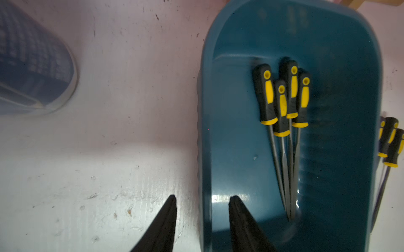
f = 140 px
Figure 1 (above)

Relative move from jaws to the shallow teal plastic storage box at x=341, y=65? About 140 millimeters to the right, 73 millimeters up and 89 millimeters forward.
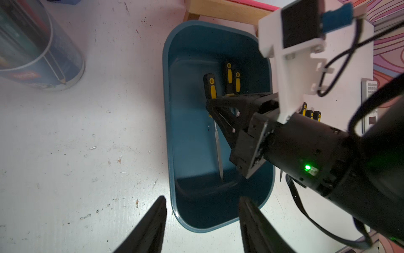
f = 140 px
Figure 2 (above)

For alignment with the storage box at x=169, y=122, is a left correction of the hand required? yes
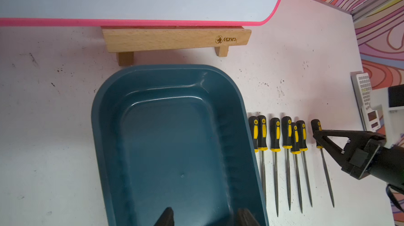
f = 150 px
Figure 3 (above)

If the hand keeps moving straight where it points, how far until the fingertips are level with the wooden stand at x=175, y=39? 142 millimeters ahead.
